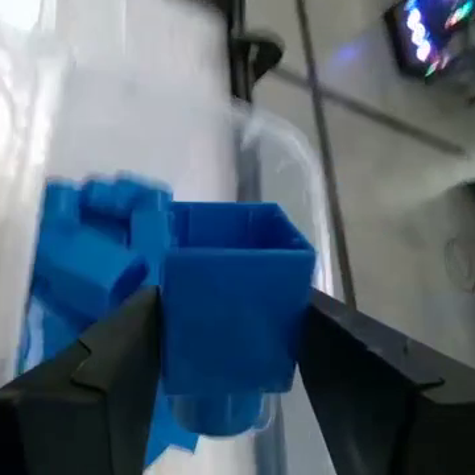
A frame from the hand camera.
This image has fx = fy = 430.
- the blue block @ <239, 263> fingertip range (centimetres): 2.7
